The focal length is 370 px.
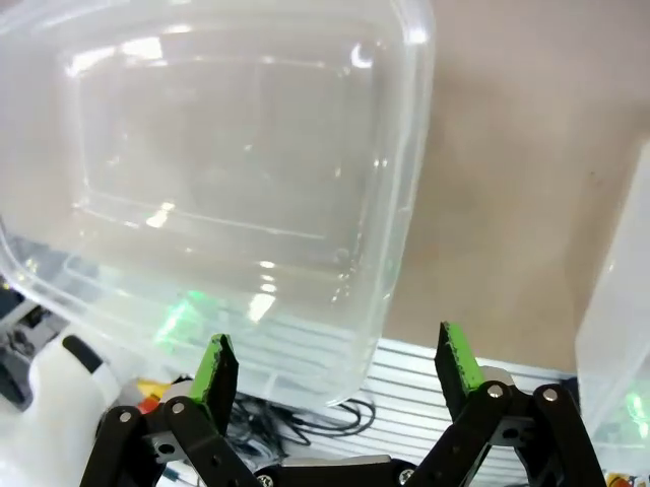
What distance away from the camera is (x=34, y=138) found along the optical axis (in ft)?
0.916

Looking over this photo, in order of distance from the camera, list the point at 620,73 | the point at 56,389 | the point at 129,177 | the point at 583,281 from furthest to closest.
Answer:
1. the point at 56,389
2. the point at 129,177
3. the point at 583,281
4. the point at 620,73

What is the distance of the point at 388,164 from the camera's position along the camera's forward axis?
20.9cm

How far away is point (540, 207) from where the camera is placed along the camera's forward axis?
0.193 metres

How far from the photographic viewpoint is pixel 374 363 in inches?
18.88

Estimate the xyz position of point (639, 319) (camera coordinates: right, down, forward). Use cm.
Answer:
(23.7, 5.1, 20.2)

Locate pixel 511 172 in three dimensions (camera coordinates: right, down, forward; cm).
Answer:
(10.6, -4.5, 19.0)

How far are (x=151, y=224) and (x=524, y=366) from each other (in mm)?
326

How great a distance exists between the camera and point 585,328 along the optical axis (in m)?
0.219

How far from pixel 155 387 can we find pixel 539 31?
70.4 centimetres

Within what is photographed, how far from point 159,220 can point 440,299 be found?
0.730 feet

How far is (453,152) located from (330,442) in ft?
1.869

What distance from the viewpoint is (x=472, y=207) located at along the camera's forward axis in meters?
0.206

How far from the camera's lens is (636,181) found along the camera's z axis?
0.539ft

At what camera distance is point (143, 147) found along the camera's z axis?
24.9cm

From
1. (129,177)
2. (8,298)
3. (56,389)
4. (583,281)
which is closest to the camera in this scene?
(583,281)

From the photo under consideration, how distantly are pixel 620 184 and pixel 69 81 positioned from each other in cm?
41.8

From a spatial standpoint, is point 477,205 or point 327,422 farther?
point 327,422

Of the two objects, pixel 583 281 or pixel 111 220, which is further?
pixel 111 220

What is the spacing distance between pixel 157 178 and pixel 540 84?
0.265 metres

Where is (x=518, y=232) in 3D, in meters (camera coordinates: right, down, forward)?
(0.118, -0.011, 0.205)

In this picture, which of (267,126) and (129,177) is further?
(129,177)

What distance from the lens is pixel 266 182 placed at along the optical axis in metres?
0.236
